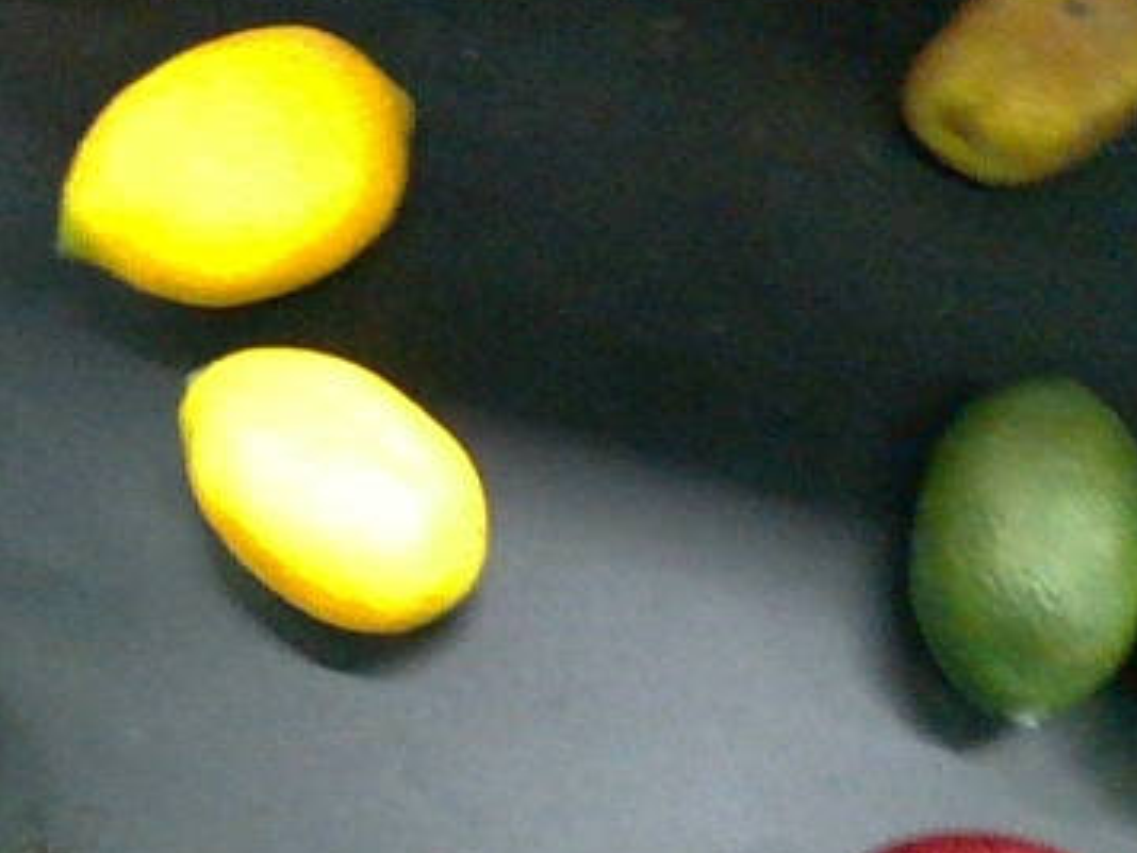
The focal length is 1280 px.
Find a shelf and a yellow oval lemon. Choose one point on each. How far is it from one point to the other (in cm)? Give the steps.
Shelf: pixel (665, 685), depth: about 32.5 cm
Yellow oval lemon: pixel (241, 158), depth: about 30.6 cm
Offset across the image: about 16.6 cm
Depth offset = 32.5 - 30.6 = 1.9 cm
Total distance = sqrt(offset across the image^2 + depth offset^2) = sqrt(16.6^2 + 1.9^2) = 16.7 cm
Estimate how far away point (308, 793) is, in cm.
31.1
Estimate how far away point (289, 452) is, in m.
0.289
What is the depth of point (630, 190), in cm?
37.7
